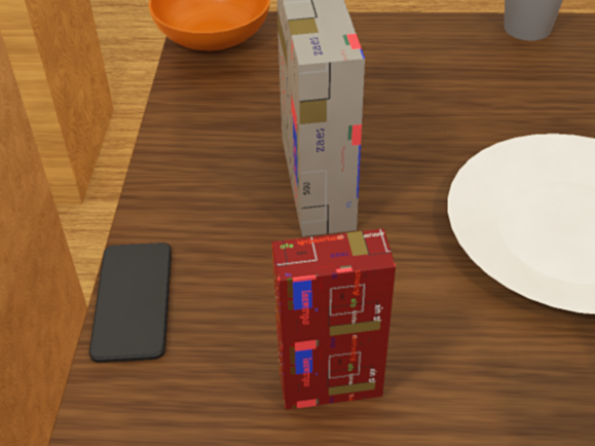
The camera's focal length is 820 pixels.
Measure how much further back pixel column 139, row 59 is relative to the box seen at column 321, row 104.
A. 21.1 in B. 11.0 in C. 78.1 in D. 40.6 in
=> C
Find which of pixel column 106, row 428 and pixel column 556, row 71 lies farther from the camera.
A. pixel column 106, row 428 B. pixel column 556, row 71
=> B
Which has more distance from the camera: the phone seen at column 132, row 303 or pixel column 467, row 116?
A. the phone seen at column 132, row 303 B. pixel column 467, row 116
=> B
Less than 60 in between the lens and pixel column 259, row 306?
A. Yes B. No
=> A
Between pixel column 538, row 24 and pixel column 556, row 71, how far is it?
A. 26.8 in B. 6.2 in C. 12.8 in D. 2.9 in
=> D
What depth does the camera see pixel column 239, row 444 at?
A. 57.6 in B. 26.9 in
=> B
